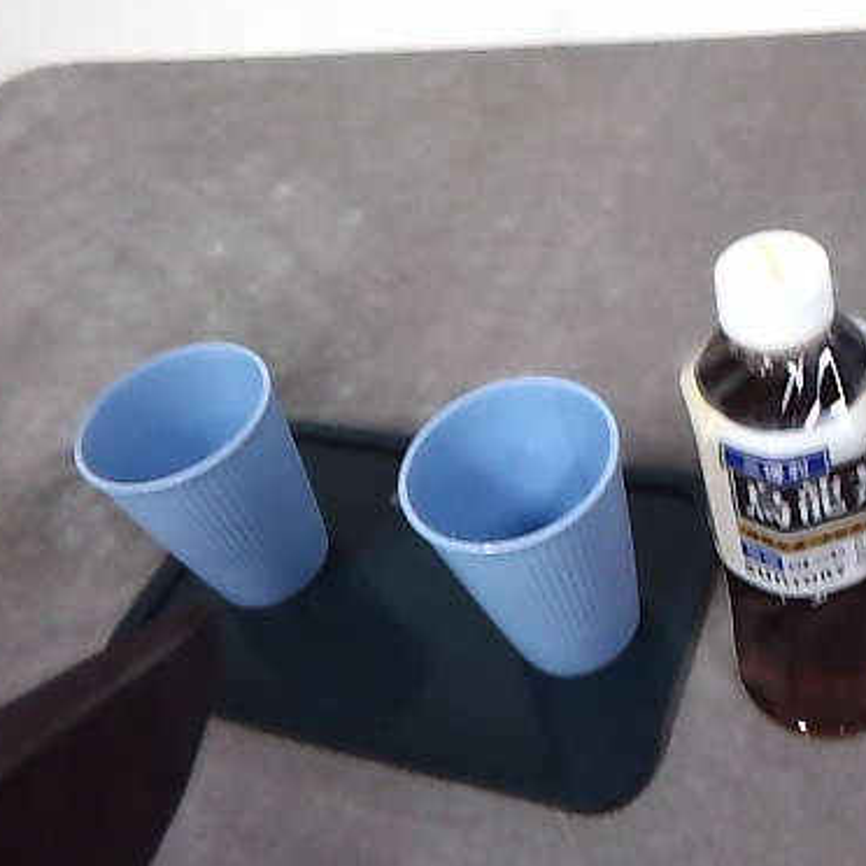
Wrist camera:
Prompt: What's the along-axis gap between the gripper tips and the cups? (Unit: cm)
Response: 27.0 cm

Prompt: What lateral offset separates the cups from the gripper's fingertips? (Unit: cm)
Response: left 14.6 cm

